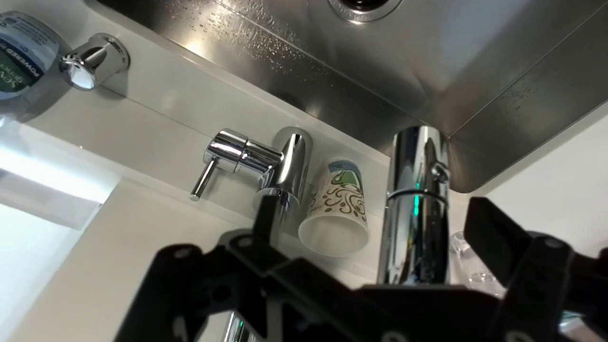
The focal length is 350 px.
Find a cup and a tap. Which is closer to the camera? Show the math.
Cup: at (332, 231), depth ≈ 43.4 cm
Tap: at (412, 265), depth ≈ 13.7 cm
Depths: 13.7 < 43.4
Closer: tap
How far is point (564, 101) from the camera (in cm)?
47.6
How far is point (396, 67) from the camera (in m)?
0.586
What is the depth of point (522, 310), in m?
0.077
